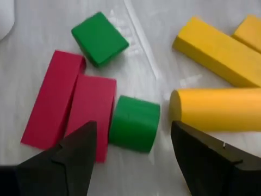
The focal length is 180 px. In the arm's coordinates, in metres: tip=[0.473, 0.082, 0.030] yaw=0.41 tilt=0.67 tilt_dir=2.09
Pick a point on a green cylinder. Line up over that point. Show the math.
Green cylinder: at (134, 122)
Spot straight below the gripper: (132, 128)
Gap right in the image ~ 0.002 m
Gap up in the image ~ 0.004 m
Image right, in the arm's axes = (cos(yaw), sin(yaw)) = (cos(0.41), sin(0.41)) = (0.917, 0.399)
Image up, in the arm's axes = (-sin(yaw), cos(yaw)) = (-0.399, 0.917)
Move = gap right * image right + gap up * image up = 0.002 * (0.917, 0.399) + 0.004 * (-0.399, 0.917) = (0.000, 0.004) m
New position = tip + move = (0.473, 0.082) + (0.000, 0.004) = (0.473, 0.086) m
Distance to move = sqrt(0.000**2 + 0.004**2) = 0.004 m
Lined up before moving (within 0.02 m)? 0.004 < 0.02, so yes
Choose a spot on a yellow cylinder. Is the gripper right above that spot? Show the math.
Yellow cylinder: at (225, 109)
Spot straight below the gripper: (132, 128)
Gap right in the image ~ 0.058 m
Gap up in the image ~ 0.011 m
Image right, in the arm's axes = (cos(yaw), sin(yaw)) = (cos(0.41), sin(0.41)) = (0.917, 0.399)
Image up, in the arm's axes = (-sin(yaw), cos(yaw)) = (-0.399, 0.917)
Move = gap right * image right + gap up * image up = 0.058 * (0.917, 0.399) + 0.011 * (-0.399, 0.917) = (0.049, 0.033) m
New position = tip + move = (0.473, 0.082) + (0.049, 0.033) = (0.522, 0.115) m
Distance to move = sqrt(0.049**2 + 0.033**2) = 0.059 m
Lined up (within 0.02 m)? 0.059 >= 0.02, so no
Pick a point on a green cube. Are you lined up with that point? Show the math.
Green cube: at (99, 37)
Spot straight below the gripper: (132, 128)
Gap right in the image ~ -0.022 m
Gap up in the image ~ 0.069 m
Image right, in the arm's axes = (cos(yaw), sin(yaw)) = (cos(0.41), sin(0.41)) = (0.917, 0.399)
Image up, in the arm's axes = (-sin(yaw), cos(yaw)) = (-0.399, 0.917)
Move = gap right * image right + gap up * image up = -0.022 * (0.917, 0.399) + 0.069 * (-0.399, 0.917) = (-0.048, 0.054) m
New position = tip + move = (0.473, 0.082) + (-0.048, 0.054) = (0.425, 0.136) m
Distance to move = sqrt((-0.048)**2 + 0.054**2) = 0.072 m
Lined up (within 0.02 m)? 0.072 >= 0.02, so no
